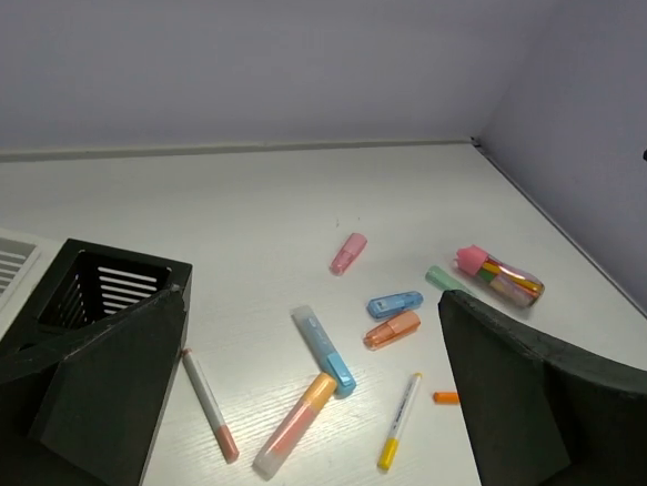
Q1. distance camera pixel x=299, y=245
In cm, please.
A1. roughly 61.9 cm

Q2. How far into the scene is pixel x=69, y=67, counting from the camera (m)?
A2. roughly 0.575 m

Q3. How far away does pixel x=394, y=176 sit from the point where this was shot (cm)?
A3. roughly 80.8 cm

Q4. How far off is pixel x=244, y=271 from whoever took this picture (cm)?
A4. roughly 56.1 cm

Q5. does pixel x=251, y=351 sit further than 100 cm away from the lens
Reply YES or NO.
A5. NO

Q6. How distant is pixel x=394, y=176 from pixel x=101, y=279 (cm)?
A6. roughly 55.8 cm

